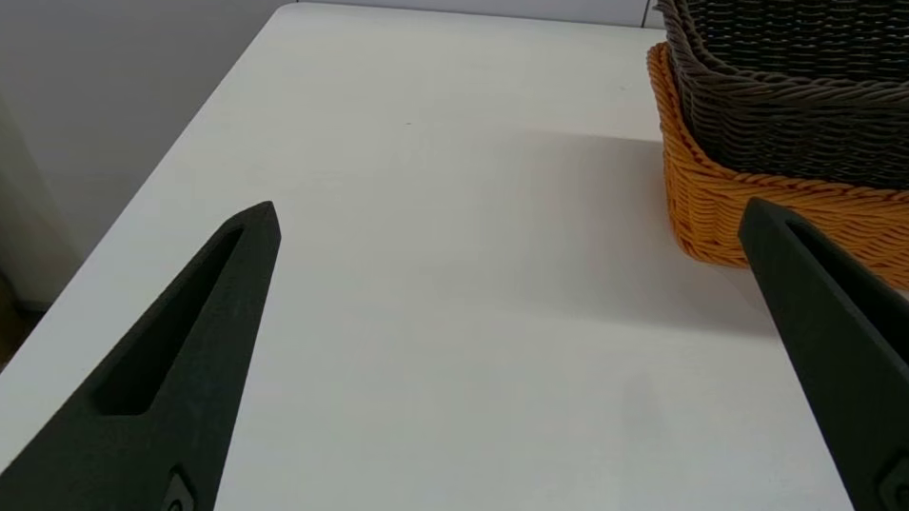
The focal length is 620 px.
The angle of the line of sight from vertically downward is 47 degrees.
